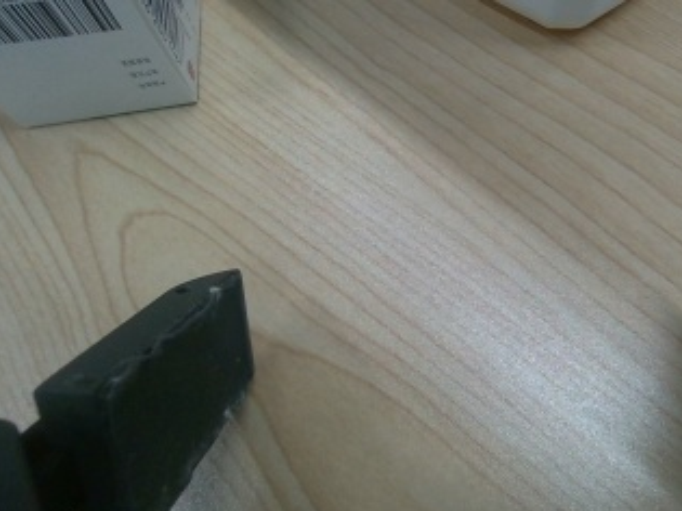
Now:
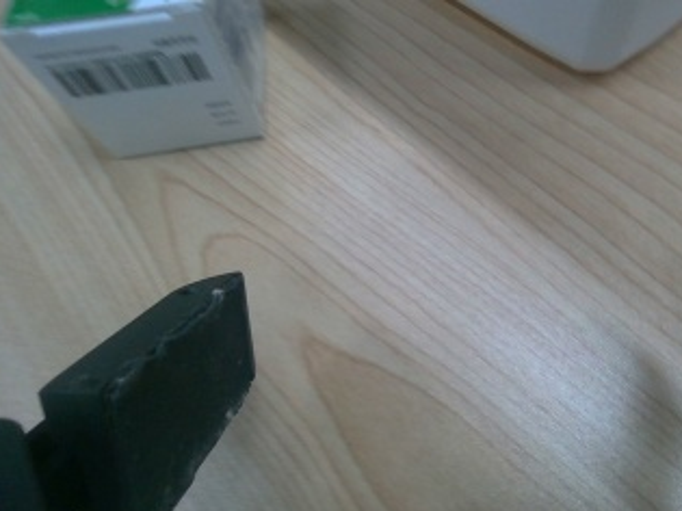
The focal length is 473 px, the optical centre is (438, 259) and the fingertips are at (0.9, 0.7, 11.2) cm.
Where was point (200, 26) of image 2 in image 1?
out of view
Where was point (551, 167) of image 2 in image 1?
[518, 133]
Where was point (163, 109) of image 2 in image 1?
[71, 67]
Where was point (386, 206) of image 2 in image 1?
[333, 178]
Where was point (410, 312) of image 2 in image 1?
[357, 296]
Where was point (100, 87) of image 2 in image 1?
out of view
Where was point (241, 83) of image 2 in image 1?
[162, 37]
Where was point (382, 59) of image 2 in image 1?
[332, 18]
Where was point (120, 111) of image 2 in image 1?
[16, 68]
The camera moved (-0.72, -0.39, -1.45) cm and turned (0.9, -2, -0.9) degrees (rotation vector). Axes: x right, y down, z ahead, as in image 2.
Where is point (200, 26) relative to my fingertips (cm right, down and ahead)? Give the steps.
Match in image 1: out of view, so can't triangulate
Depth ~ 11.2 cm
Right of the camera = (x - centre x) * depth / focal length = (200 - 438) * 11.2 / 473 = -5.6 cm
Down from the camera = (y - centre y) * depth / focal length = (26 - 259) * 11.2 / 473 = -5.5 cm
From the fingertips = (right, down, depth) - fingertips = (-5.6, -5.5, 11.2) - (0.9, 0.7, 11.2) = (-6.5, -6.2, 0.0) cm
Between the fingers? no
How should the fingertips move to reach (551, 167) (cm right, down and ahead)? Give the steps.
Match in image 1: (518, 133)
Lens distortion: small
Corrected for the turn = (518, 133) rotated by (-0.9, 2, 0.9) degrees = (537, 142)
Parallax in y = 142 - 167 = -25 px
Pixels from centre = 142 - 259 = -117 px
Depth = (focal length * move down - pixels from centre * move ahead) / parallax = (473 * (-0.39) - (-117) * (-1.45)) / (-25) = (-184.47 - 169.65) / (-25) = -354.12 / (-25) = 14.2 cm
Right of the camera = (x - centre x) * depth / focal length = (551 - 438) * 14.2 / 473 = 3.4 cm
Down from the camera = (y - centre y) * depth / focal length = (167 - 259) * 14.2 / 473 = -2.8 cm
From the fingertips = (right, down, depth) - fingertips = (3.4, -2.8, 14.2) - (0.9, 0.7, 11.2) = (2.5, -3.5, 3.0) cm
Between the fingers? no
